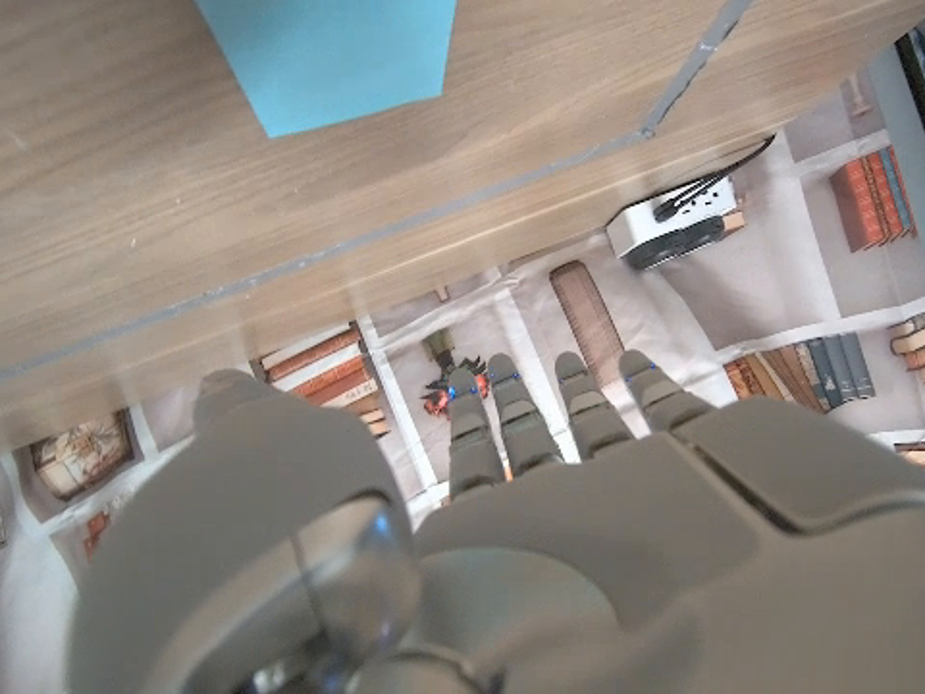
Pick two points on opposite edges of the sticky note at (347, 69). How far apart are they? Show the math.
Real size: about 7.9 cm
Edge pixels: (232, 69), (444, 69)
Apparent size = 444 - 232 = 212 px
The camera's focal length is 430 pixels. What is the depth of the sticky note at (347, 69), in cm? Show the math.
Distance = focal length * real size / apparent size = 430 * 7.9 / 212 = 16.0 cm
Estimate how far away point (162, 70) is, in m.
0.134
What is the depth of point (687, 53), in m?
0.240
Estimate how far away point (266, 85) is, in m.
0.152
